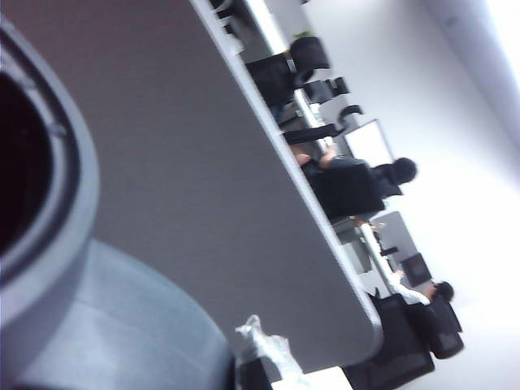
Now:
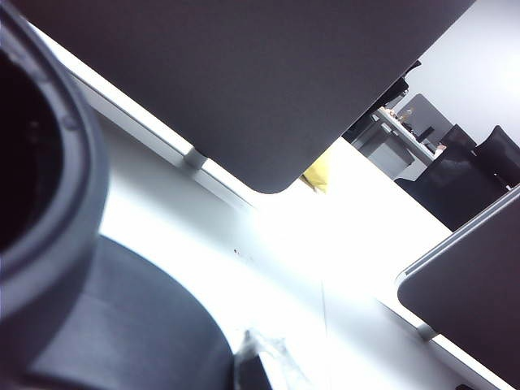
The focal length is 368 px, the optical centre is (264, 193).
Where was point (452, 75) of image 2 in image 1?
[431, 207]
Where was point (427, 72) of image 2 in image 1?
[411, 195]
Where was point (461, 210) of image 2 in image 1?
[382, 358]
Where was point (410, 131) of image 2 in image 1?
[378, 241]
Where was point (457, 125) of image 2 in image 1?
[419, 254]
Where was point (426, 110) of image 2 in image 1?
[398, 227]
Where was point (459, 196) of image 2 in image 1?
[385, 344]
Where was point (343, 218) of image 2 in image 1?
out of view
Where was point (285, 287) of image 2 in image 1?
out of view
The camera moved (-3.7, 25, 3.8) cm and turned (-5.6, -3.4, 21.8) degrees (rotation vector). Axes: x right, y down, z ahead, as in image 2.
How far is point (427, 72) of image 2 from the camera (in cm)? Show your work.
Same point in image 1: (411, 195)
Lens distortion: small
Corrected for the turn = (411, 195) rotated by (5.6, 3.4, -21.8) degrees = (421, 98)
Shift in y = 98 - 72 = 26 px
Pixels from centre = 98 - 193 = -95 px
Depth = (focal length × move down - pixels from centre × move ahead) / shift = (368 × 25 - (-95) × 3.8) / 26 = (9200 - (-361)) / 26 = 9561 / 26 = 367.7 cm
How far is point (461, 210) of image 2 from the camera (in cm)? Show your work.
Same point in image 1: (382, 358)
Lens distortion: small
Corrected for the turn = (382, 358) rotated by (5.6, 3.4, -21.8) degrees = (448, 262)
Shift in y = 262 - 210 = 52 px
Pixels from centre = 262 - 193 = 69 px
Depth = (focal length × move down - pixels from centre × move ahead) / shift = (368 × 25 - 69 × 3.8) / 52 = (9200 - 262.2) / 52 = 8937.8 / 52 = 171.9 cm
